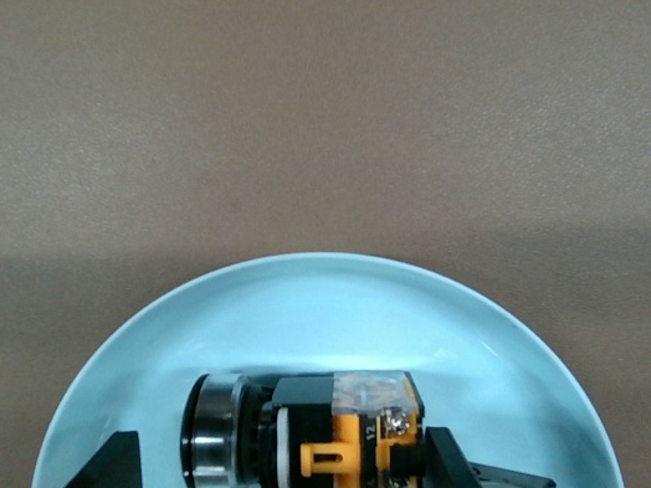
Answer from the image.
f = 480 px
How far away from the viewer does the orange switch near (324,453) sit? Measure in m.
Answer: Around 0.127 metres.
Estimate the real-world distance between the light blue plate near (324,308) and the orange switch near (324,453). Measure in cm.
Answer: Around 4.5 centimetres.
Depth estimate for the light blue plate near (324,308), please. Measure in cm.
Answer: Around 15.5 centimetres.
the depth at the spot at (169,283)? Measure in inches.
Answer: Around 6.4 inches.
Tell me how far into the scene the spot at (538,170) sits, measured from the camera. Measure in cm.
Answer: Around 15.7 centimetres.
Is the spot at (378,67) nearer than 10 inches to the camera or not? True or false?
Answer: True.
